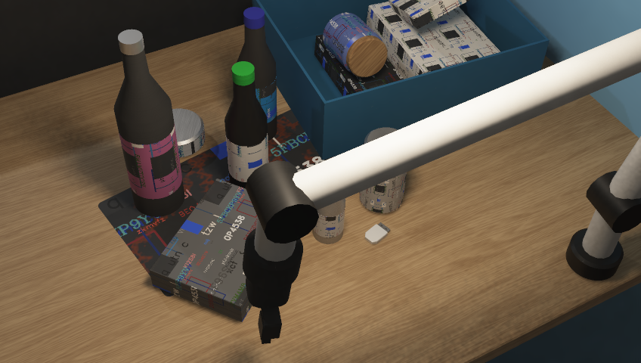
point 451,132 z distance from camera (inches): 31.8
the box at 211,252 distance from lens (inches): 43.9
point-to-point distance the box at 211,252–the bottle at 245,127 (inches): 7.0
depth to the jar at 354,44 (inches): 50.6
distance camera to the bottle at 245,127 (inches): 44.3
